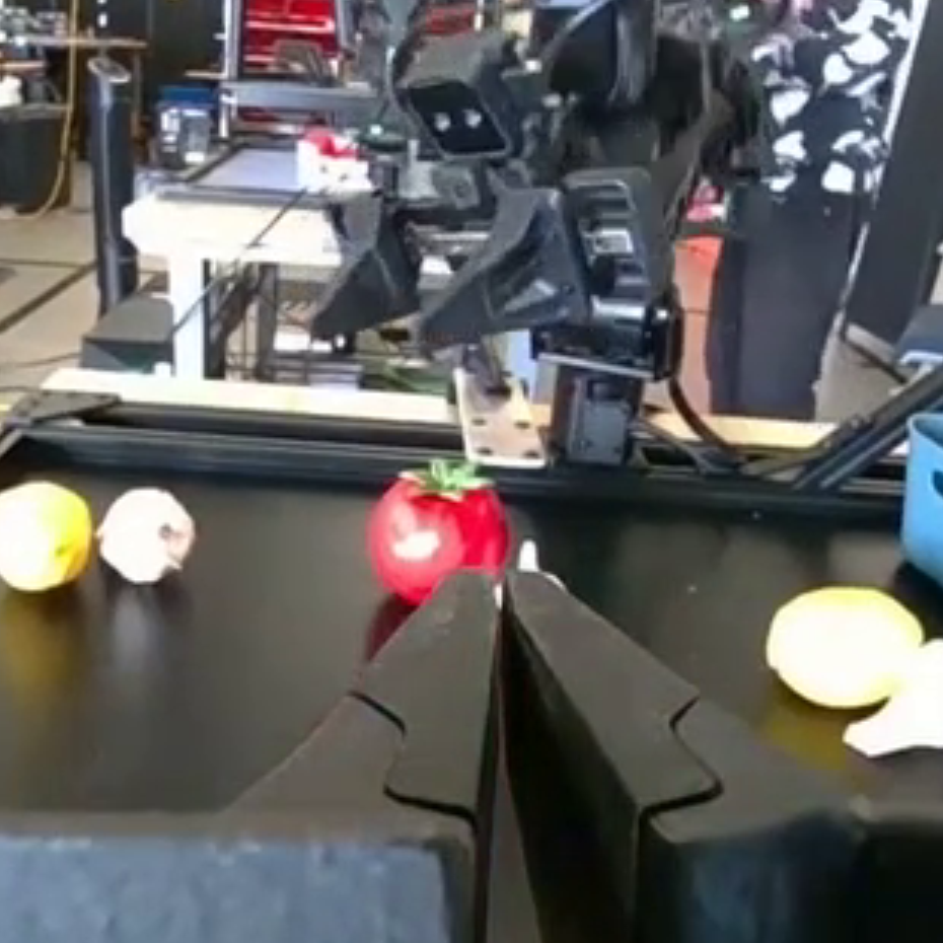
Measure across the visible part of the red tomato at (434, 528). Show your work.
True span ≈ 6.8 cm
Endpoints: (369, 555), (501, 501)
Apparent span = √((501 - 369)² + (555 - 501)²) = 143 px
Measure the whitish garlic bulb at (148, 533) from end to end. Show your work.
True span ≈ 4.4 cm
Endpoints: (113, 569), (177, 505)
Apparent span = √((177 - 113)² + (569 - 505)²) = 91 px
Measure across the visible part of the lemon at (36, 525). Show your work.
True span ≈ 5.2 cm
Endpoints: (36, 482), (36, 591)
Apparent span = 591 - 482 = 109 px
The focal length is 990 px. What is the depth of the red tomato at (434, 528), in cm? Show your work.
Distance = focal length · true span / apparent span = 990 · 6.8 / 143 = 47.1 cm
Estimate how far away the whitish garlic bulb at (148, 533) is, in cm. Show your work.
Distance = focal length · true span / apparent span = 990 · 4.4 / 91 = 47.9 cm
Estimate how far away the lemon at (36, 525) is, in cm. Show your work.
Distance = focal length · true span / apparent span = 990 · 5.2 / 109 = 47.2 cm
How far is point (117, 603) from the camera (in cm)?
46.9
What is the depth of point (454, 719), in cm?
7.0
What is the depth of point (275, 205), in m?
1.645
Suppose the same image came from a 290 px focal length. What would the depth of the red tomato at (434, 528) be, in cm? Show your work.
Distance = focal length · true span / apparent span = 290 · 6.8 / 143 = 13.8 cm
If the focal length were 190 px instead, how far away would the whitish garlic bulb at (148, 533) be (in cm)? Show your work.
Distance = focal length · true span / apparent span = 190 · 4.4 / 91 = 9.2 cm
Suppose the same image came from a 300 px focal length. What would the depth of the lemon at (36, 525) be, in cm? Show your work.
Distance = focal length · true span / apparent span = 300 · 5.2 / 109 = 14.3 cm
